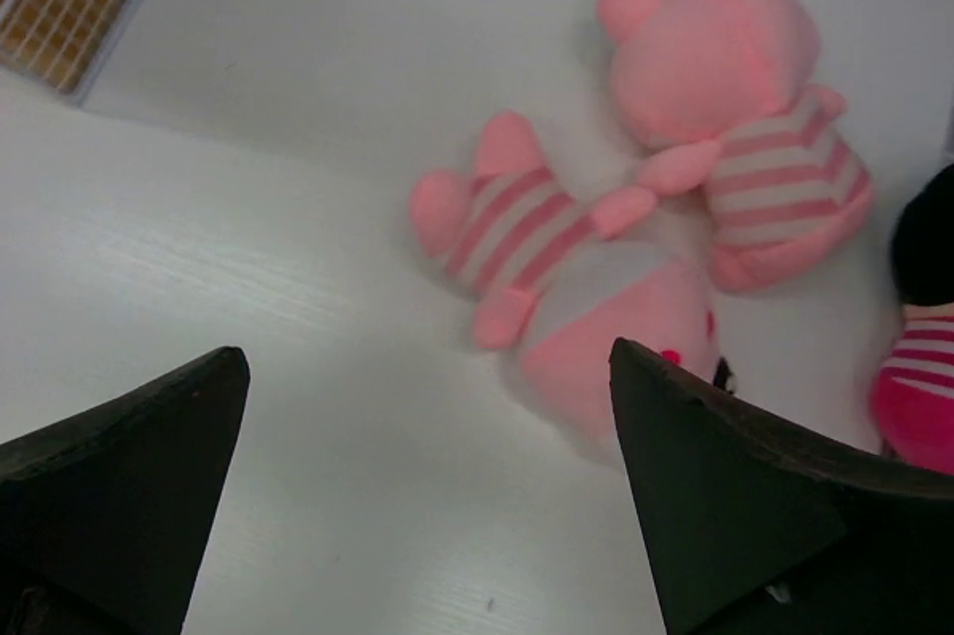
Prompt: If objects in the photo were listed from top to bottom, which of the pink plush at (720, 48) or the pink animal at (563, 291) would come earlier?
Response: The pink plush

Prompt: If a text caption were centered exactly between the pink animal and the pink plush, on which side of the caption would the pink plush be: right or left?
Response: Right

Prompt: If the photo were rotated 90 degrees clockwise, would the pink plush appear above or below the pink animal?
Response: Below

